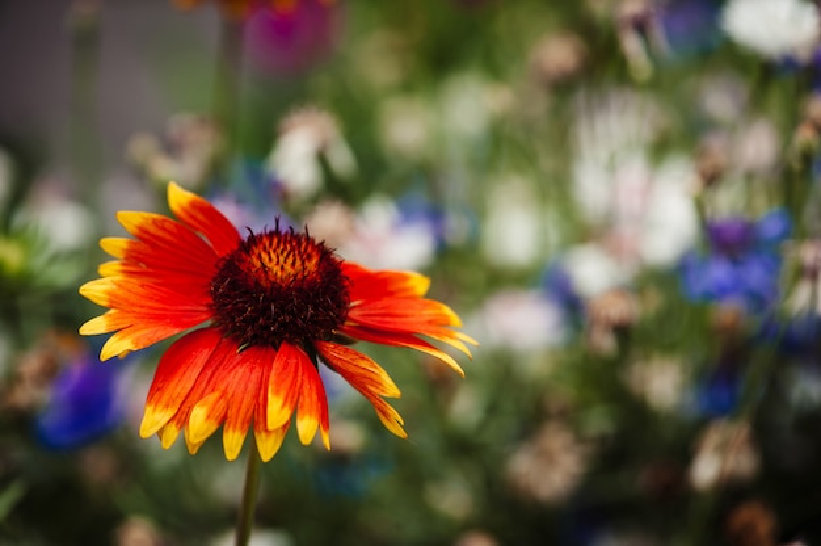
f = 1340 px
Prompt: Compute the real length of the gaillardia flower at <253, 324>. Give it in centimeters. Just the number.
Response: 7.1

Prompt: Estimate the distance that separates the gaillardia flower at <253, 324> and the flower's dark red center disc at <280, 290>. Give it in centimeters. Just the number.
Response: 0.8

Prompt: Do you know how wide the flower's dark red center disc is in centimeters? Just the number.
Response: 2.5

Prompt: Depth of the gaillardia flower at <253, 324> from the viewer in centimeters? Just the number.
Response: 24.4

